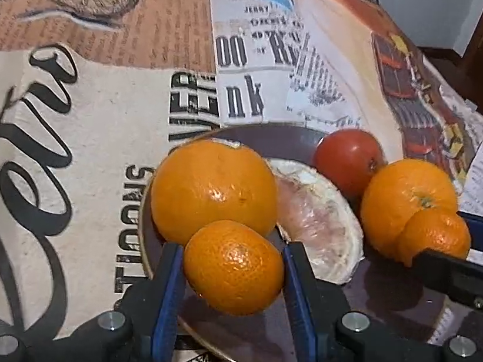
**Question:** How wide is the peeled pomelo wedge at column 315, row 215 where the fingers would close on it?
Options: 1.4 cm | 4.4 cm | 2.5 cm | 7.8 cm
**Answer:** 4.4 cm

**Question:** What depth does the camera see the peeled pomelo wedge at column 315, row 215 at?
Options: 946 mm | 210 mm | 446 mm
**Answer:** 210 mm

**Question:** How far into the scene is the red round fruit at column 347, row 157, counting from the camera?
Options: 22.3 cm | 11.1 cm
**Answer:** 22.3 cm

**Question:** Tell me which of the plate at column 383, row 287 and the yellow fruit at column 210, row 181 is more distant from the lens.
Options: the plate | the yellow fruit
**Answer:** the plate

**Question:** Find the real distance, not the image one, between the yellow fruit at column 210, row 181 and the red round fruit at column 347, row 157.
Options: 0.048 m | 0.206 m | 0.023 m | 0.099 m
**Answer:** 0.099 m

